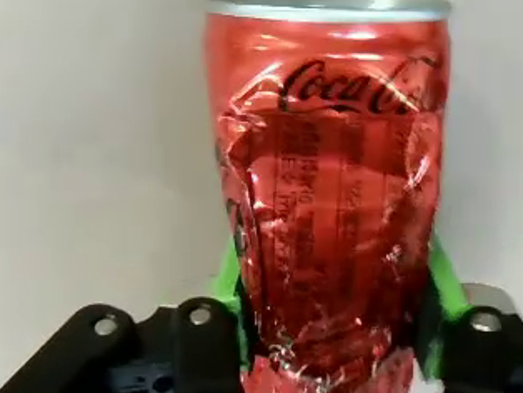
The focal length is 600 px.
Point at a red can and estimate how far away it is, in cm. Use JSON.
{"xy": [327, 79], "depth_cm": 10.8}
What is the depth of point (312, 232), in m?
0.12
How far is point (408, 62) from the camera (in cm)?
10.9
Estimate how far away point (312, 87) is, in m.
0.11
